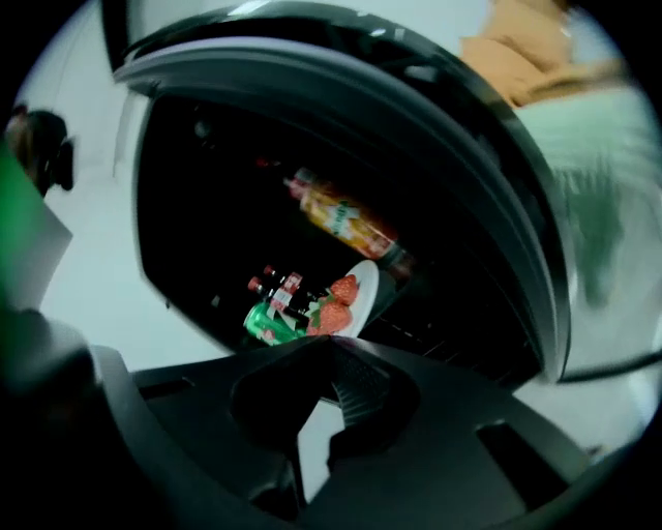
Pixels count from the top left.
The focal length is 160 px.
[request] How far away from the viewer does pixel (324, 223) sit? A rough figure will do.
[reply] That's 17cm.
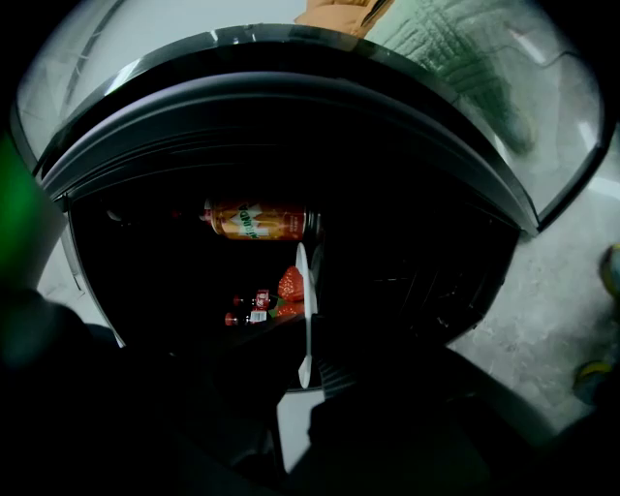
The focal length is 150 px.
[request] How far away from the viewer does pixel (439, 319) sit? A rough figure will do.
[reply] That's 31cm.
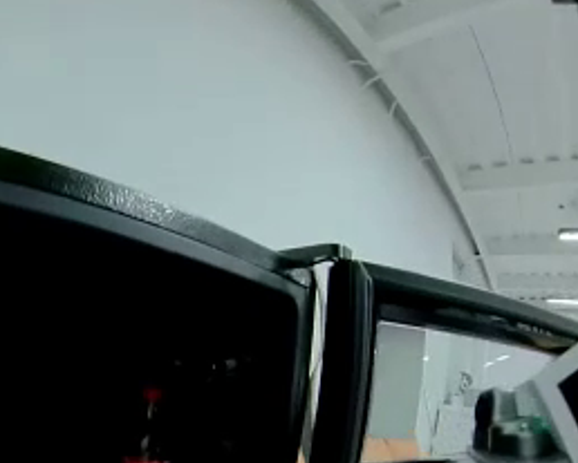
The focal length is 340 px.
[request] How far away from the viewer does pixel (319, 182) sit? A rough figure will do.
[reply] That's 151cm.
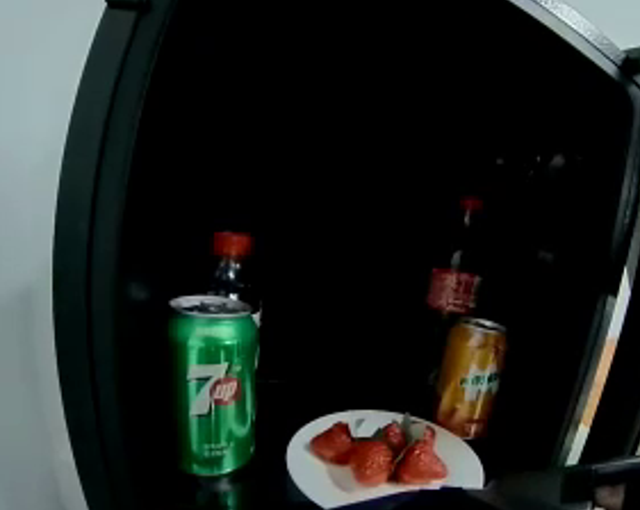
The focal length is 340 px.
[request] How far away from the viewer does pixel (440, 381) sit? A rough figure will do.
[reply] That's 30cm.
